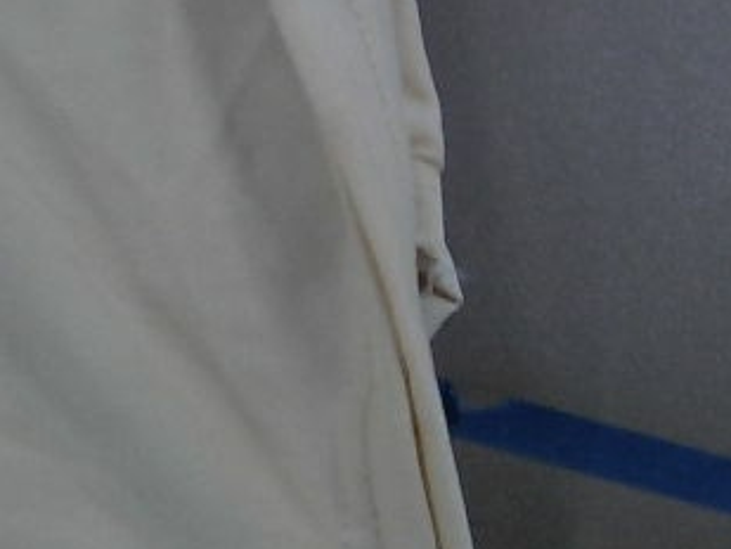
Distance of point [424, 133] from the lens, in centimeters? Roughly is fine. approx. 21 cm
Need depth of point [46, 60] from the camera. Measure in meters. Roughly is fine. approx. 0.21 m
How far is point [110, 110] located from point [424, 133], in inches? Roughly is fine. approx. 2 in
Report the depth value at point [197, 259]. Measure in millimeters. approx. 199 mm
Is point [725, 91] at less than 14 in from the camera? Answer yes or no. yes
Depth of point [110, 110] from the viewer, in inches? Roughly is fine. approx. 8 in
